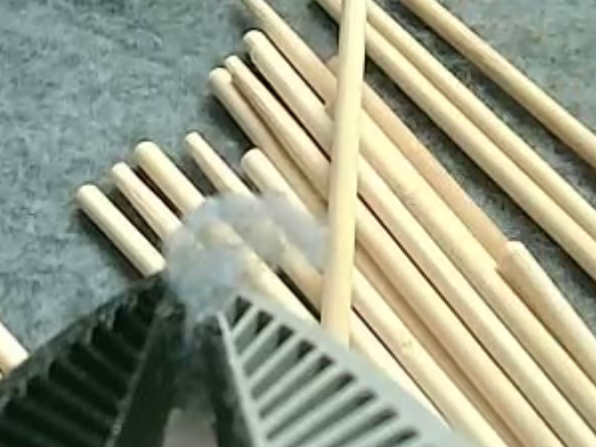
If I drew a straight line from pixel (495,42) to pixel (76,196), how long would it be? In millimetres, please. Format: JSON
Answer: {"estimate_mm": 107}
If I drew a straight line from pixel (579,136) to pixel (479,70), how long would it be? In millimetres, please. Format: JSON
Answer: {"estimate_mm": 28}
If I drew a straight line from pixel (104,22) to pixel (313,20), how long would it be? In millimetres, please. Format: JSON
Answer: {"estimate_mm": 52}
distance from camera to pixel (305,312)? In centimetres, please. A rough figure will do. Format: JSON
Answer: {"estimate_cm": 18}
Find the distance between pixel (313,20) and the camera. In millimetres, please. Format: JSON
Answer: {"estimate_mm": 220}
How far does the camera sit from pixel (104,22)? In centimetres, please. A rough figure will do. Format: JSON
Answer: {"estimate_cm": 22}
